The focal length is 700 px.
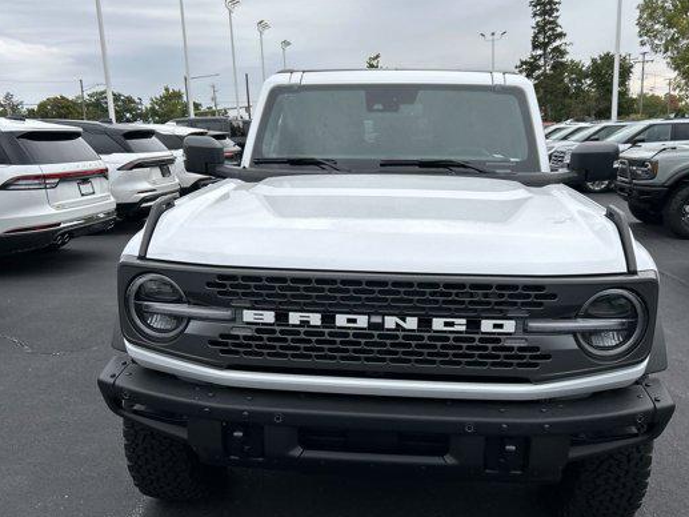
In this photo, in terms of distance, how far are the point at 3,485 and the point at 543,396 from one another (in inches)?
102

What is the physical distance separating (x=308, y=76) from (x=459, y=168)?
3.94 feet

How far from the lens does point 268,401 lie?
2.32 meters

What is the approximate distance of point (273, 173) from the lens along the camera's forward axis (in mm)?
3686

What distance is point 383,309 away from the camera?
2280 mm

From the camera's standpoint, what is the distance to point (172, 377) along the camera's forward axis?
98.2 inches

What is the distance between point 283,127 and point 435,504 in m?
2.23

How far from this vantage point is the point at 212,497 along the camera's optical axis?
10.3 feet

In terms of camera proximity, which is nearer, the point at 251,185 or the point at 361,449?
the point at 361,449

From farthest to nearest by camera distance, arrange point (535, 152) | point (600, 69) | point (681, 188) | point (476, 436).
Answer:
point (600, 69), point (681, 188), point (535, 152), point (476, 436)

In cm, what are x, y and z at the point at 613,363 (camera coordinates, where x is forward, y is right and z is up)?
(228, 89, -35)

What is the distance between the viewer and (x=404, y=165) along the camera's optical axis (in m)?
3.73

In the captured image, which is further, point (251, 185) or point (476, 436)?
point (251, 185)

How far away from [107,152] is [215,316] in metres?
9.38

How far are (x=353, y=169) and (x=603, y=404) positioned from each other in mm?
1912

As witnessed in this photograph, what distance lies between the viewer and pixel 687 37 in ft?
138

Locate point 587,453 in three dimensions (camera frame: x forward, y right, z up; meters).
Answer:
(2.31, 0.81, -0.65)

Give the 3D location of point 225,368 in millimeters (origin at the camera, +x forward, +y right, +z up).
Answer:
(2394, -406, -377)

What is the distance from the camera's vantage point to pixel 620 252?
2346mm

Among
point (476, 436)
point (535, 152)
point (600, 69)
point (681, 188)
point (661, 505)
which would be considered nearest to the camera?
point (476, 436)

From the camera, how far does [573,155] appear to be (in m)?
3.83

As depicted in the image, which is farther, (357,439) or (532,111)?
(532,111)

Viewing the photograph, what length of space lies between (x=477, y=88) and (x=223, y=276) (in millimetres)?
2305
